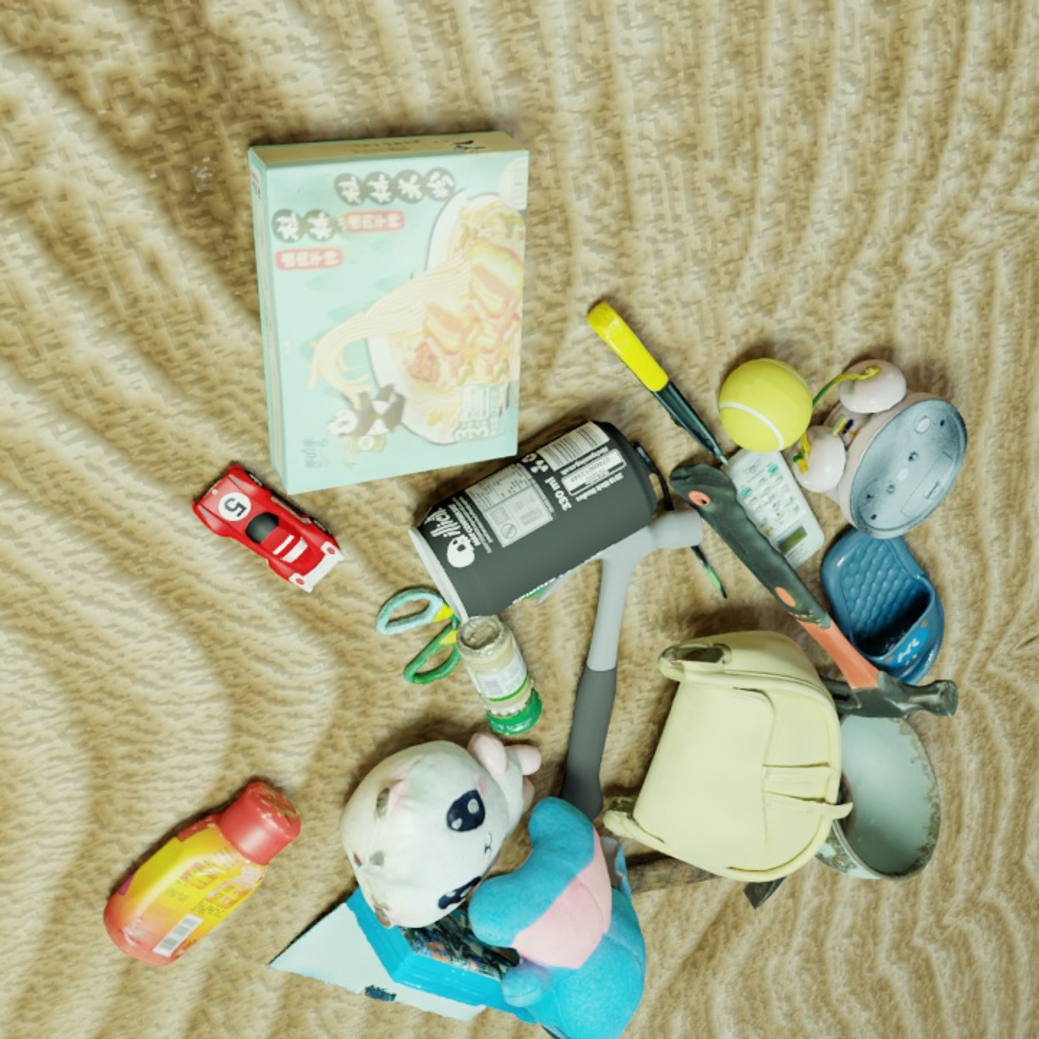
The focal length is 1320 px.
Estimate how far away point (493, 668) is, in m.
0.909
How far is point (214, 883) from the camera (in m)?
0.867
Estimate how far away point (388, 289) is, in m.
0.724
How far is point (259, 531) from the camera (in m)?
0.777
